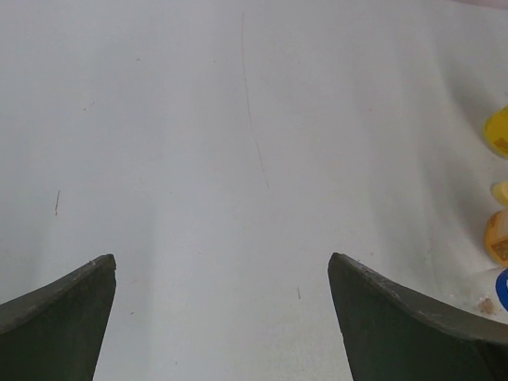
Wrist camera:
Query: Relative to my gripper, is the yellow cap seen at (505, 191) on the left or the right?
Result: right
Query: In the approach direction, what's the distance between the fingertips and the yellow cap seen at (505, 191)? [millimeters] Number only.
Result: 214
